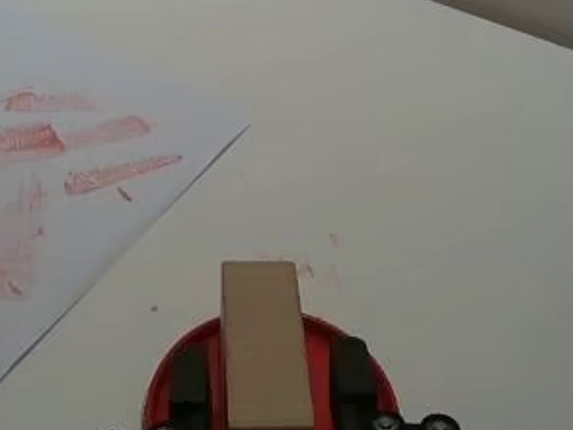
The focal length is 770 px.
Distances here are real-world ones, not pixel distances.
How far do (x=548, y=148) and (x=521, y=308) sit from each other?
81mm

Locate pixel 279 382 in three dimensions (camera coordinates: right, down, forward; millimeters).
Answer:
(-2, 34, 158)

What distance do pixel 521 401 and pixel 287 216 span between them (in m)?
0.094

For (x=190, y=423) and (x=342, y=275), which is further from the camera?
(x=342, y=275)

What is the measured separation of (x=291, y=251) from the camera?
25.2 centimetres

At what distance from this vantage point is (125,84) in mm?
301

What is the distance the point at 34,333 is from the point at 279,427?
0.095 m

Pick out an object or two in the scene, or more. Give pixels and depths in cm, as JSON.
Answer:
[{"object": "stamp", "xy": [264, 378], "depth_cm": 15.8}]

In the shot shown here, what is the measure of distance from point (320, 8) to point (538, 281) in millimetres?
167

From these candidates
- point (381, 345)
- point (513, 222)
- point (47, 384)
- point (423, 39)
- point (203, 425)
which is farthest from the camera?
point (423, 39)

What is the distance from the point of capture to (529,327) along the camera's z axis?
24.5 centimetres

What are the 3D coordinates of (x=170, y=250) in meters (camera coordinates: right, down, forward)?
(-0.038, 0.011, 0.248)

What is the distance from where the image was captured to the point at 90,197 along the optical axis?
25.6 centimetres

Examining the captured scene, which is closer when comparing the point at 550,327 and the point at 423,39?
the point at 550,327

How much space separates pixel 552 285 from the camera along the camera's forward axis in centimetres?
25.8

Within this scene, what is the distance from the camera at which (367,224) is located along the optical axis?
268mm

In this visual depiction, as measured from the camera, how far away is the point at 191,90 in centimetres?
30.5

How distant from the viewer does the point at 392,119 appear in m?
0.306
